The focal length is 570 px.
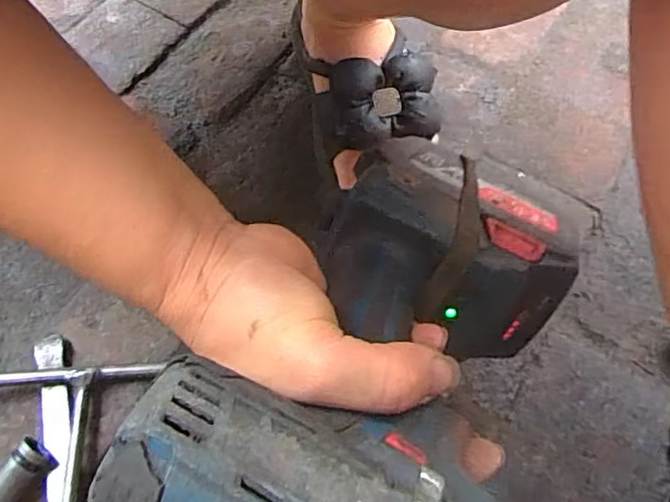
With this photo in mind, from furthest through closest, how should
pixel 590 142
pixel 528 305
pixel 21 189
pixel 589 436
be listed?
pixel 590 142 > pixel 589 436 > pixel 528 305 > pixel 21 189

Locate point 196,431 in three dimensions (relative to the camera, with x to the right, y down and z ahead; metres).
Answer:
(-0.038, 0.048, 0.158)

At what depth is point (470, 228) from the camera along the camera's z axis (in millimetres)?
276

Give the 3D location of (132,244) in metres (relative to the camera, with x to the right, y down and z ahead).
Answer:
(-0.071, -0.003, 0.194)

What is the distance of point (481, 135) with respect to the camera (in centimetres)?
49.6

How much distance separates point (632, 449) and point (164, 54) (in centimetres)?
49.3

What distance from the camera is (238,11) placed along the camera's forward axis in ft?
1.83

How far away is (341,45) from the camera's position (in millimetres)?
424

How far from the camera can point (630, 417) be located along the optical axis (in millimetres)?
404

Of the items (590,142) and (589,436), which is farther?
(590,142)

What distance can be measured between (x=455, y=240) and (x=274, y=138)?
0.27 metres

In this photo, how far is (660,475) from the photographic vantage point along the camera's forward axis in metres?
0.39

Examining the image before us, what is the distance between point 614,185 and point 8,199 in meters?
0.44

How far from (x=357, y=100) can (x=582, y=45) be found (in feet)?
0.87

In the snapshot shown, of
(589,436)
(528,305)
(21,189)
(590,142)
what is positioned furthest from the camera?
(590,142)

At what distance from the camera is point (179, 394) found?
16.5 centimetres

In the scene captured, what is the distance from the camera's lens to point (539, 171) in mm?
482

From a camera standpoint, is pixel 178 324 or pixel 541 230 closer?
pixel 178 324

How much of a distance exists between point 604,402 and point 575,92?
26.6cm

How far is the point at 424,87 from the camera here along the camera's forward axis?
0.42 metres

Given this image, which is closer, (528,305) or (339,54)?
(528,305)

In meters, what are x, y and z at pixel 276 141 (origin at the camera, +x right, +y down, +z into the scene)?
(-0.052, -0.098, 0.489)

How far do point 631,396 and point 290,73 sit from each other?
369 millimetres
